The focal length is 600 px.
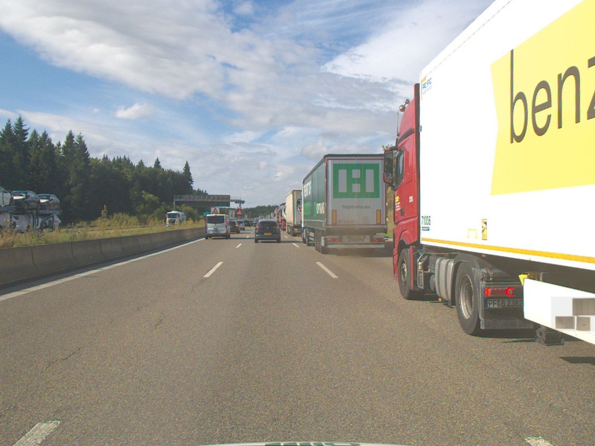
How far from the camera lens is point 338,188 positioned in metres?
24.5

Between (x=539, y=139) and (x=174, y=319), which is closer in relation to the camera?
(x=539, y=139)

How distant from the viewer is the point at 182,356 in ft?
22.1

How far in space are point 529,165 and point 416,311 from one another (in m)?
4.44

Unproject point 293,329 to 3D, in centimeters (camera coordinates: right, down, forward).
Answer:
(-5, 143, 853)

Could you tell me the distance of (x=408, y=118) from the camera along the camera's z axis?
40.1ft

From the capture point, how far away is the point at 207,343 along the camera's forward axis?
7.47 metres

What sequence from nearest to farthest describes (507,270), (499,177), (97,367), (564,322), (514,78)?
1. (564,322)
2. (97,367)
3. (514,78)
4. (499,177)
5. (507,270)

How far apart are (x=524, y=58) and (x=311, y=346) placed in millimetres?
3898

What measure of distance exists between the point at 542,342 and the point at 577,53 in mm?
3151

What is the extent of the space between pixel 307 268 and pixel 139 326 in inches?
427

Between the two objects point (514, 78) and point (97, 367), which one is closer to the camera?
point (97, 367)

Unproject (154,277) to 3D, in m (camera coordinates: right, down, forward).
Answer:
(-3.88, 1.42, 16.20)

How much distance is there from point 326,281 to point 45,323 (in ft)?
24.8

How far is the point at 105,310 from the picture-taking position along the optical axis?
1025cm

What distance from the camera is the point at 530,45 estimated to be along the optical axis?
6.28 metres

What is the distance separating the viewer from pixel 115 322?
9109 mm

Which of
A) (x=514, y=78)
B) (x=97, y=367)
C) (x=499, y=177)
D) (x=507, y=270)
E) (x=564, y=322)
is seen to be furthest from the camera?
(x=507, y=270)

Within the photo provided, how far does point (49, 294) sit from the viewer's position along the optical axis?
483 inches

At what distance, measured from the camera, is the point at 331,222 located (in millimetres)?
24416

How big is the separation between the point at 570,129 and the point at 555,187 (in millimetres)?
551

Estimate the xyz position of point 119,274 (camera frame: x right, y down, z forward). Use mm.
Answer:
(-5151, 1412, 17248)

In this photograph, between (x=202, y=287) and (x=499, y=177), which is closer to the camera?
(x=499, y=177)
